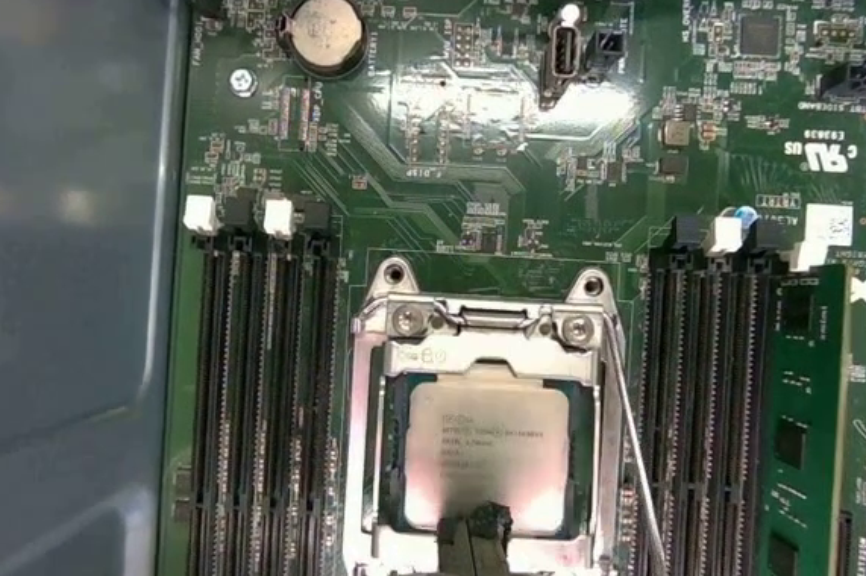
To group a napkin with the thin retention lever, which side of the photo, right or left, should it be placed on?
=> right
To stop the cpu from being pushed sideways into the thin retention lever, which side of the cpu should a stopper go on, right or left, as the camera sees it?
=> right
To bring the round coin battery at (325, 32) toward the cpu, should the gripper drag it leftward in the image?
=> no
